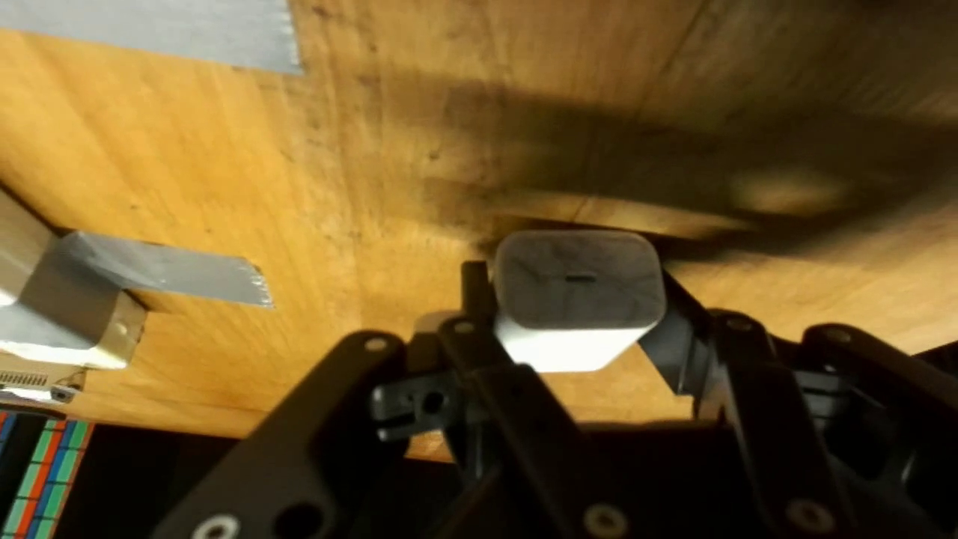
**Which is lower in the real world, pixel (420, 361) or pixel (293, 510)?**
Pixel (420, 361)

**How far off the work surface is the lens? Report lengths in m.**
0.08 metres

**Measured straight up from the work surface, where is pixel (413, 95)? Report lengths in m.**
0.00 metres

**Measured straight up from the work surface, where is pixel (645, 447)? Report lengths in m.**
0.06 metres

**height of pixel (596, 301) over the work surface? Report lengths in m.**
0.02 metres

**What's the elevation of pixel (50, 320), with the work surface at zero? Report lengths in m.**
0.03 metres

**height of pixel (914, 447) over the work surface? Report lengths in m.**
0.06 metres

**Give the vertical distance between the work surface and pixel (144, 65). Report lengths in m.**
0.00 metres

